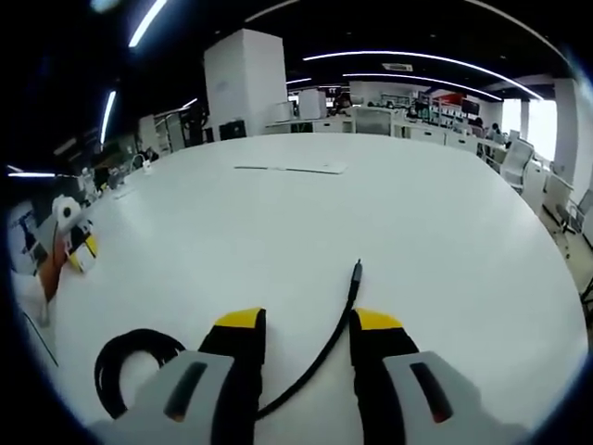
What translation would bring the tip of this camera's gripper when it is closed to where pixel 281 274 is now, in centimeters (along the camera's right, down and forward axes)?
(-3.3, -1.5, 3.7)

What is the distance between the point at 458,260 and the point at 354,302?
0.118 meters

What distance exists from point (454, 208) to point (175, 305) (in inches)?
14.44

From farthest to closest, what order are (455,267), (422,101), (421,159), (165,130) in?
(165,130)
(422,101)
(421,159)
(455,267)

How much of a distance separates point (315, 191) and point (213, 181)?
0.891 feet

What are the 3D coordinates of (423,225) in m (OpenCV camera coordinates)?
(0.140, -0.002, 0.205)

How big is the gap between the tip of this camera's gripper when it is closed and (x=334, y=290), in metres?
0.022

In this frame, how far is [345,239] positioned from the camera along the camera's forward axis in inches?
7.82

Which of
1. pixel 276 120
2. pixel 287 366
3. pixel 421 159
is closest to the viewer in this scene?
pixel 287 366

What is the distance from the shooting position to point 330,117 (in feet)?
7.800

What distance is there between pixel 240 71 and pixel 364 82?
4.248m

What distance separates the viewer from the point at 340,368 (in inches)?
3.67

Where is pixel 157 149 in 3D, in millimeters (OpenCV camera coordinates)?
(-4535, -2371, 4378)

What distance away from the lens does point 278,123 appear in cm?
242.5

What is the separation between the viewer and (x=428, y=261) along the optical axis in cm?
15.7

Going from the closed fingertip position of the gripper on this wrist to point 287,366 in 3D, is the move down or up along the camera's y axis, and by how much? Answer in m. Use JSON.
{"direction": "down", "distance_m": 0.029}

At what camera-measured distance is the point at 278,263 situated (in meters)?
0.176

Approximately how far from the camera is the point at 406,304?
12.4 cm

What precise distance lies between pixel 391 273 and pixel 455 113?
19.965ft

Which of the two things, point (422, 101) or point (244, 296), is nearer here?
point (244, 296)

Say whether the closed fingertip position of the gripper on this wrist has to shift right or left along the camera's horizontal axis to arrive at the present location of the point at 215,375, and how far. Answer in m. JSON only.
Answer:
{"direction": "left", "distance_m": 0.044}

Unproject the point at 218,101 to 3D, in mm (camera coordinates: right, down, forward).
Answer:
(-1494, -2131, 2581)

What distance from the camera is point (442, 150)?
582 millimetres

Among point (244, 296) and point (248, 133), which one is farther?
point (248, 133)

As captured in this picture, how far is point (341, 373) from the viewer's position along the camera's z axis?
9.0cm

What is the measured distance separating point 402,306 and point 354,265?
57 mm

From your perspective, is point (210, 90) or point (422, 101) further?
point (422, 101)
